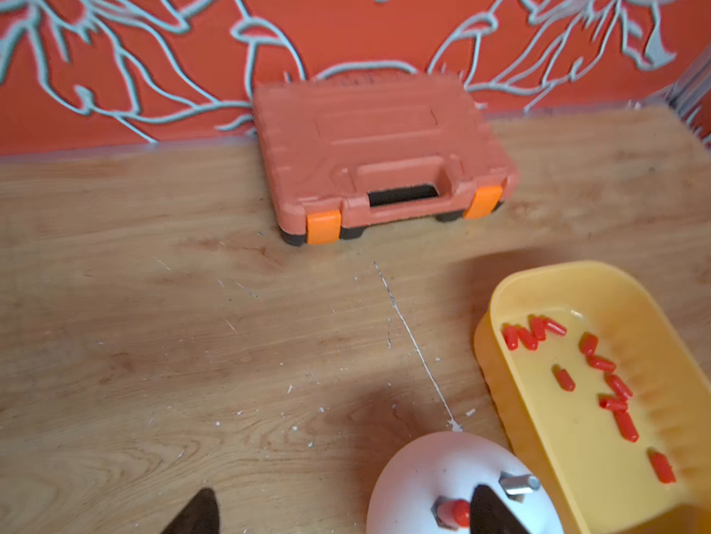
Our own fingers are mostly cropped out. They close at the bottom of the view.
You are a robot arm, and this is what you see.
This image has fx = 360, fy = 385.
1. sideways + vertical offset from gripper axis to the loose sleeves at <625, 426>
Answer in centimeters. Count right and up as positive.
[25.8, -15.8]
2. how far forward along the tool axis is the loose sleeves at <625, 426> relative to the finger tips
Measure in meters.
0.183
